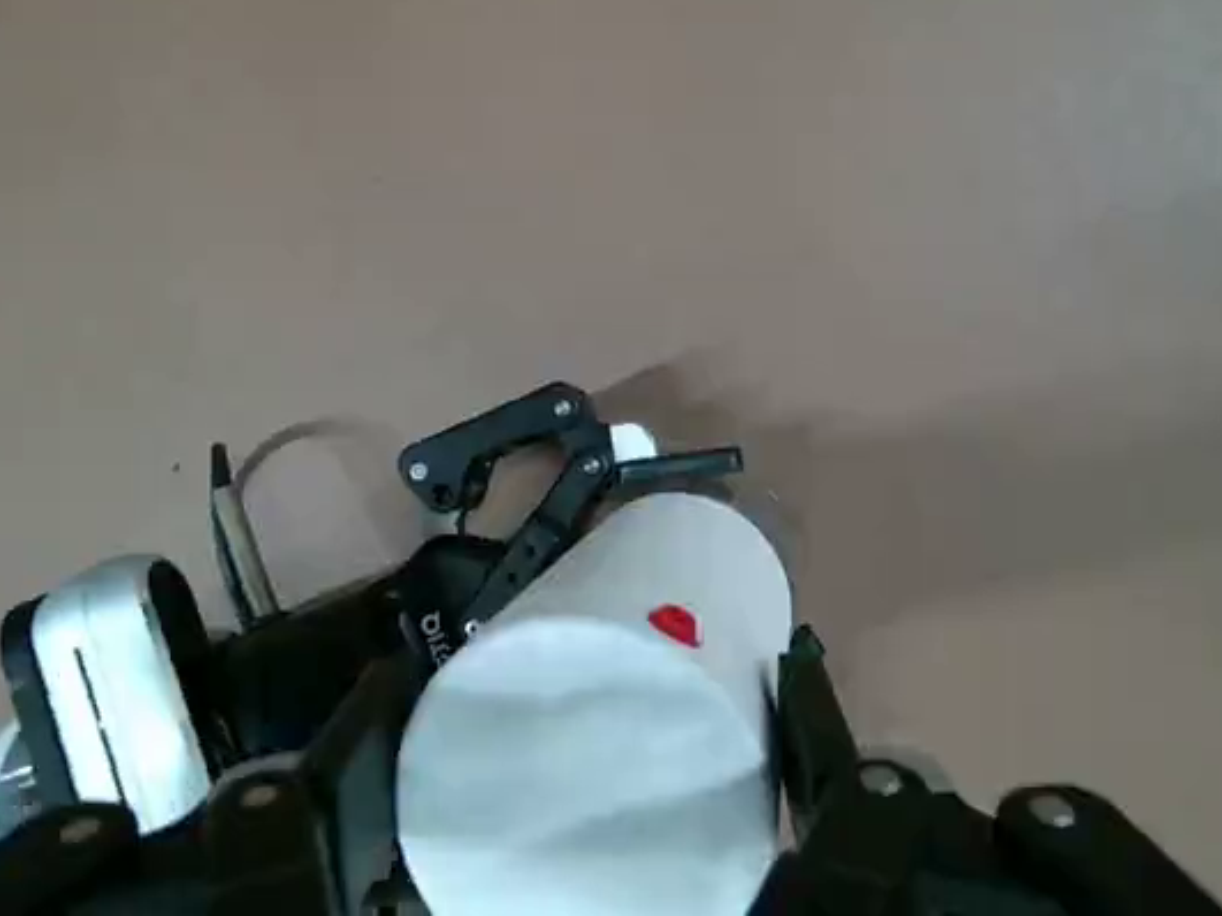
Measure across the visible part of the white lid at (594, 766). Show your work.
Physical span ≈ 5.2 cm
Opposite edges: (399, 766), (765, 766)
Span in pixels = 765 − 399 = 366 px
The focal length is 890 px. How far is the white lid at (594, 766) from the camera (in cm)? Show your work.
Distance = focal length × physical span ÷ span in pixels = 890 × 5.2 ÷ 366 = 12.6 cm
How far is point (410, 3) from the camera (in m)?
0.33
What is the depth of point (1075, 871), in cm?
8.7
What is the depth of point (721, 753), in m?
0.12
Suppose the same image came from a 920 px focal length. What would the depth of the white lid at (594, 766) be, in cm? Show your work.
Distance = focal length × physical span ÷ span in pixels = 920 × 5.2 ÷ 366 = 13.1 cm
